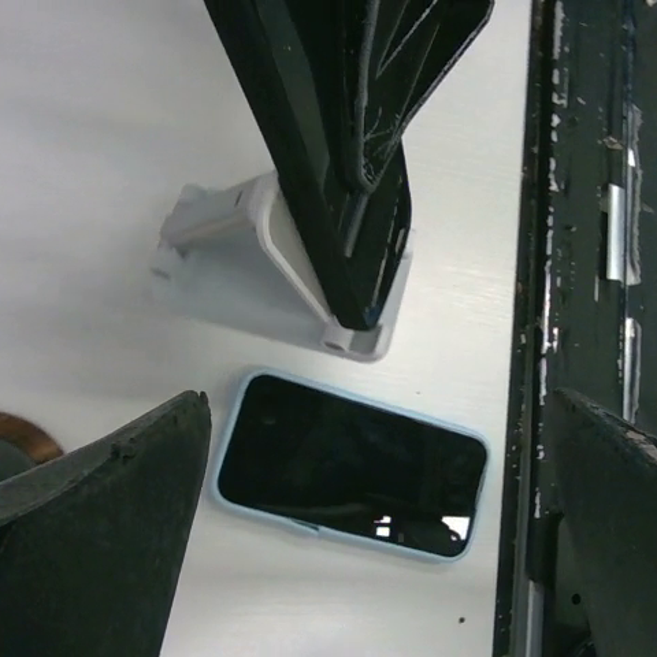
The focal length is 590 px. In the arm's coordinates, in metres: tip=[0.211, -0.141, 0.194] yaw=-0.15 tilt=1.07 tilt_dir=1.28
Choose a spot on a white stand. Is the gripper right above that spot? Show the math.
White stand: at (237, 281)
Going straight down, the gripper lands at: (298, 417)
Offset right in the picture ≈ -0.035 m
Offset up in the picture ≈ 0.076 m
Picture right, in the arm's axes = (cos(yaw), sin(yaw)) = (cos(-0.15), sin(-0.15)) = (0.989, -0.149)
Picture up, in the arm's axes = (-sin(yaw), cos(yaw)) = (0.149, 0.989)
Move = offset right * picture right + offset up * picture up = -0.035 * (0.989, -0.149) + 0.076 * (0.149, 0.989) = (-0.023, 0.080) m
Target = tip + move = (0.211, -0.141) + (-0.023, 0.080) = (0.188, -0.061) m
Distance to move = sqrt((-0.023)^2 + 0.080^2) = 0.083 m
Lined up (within 0.02 m)? 0.083 >= 0.02, so no
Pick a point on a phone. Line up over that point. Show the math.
Phone: at (345, 468)
Going straight down, the gripper lands at: (298, 417)
Offset right in the picture ≈ 0.026 m
Offset up in the picture ≈ -0.026 m
Picture right, in the arm's axes = (cos(yaw), sin(yaw)) = (cos(-0.15), sin(-0.15)) = (0.989, -0.149)
Picture up, in the arm's axes = (-sin(yaw), cos(yaw)) = (0.149, 0.989)
Move = offset right * picture right + offset up * picture up = 0.026 * (0.989, -0.149) + (-0.026) * (0.149, 0.989) = (0.022, -0.030) m
Target = tip + move = (0.211, -0.141) + (0.022, -0.030) = (0.233, -0.171) m
Distance to move = sqrt(0.022^2 + (-0.030)^2) = 0.037 m
Lined up before the move (within 0.02 m)? 0.037 >= 0.02, so no
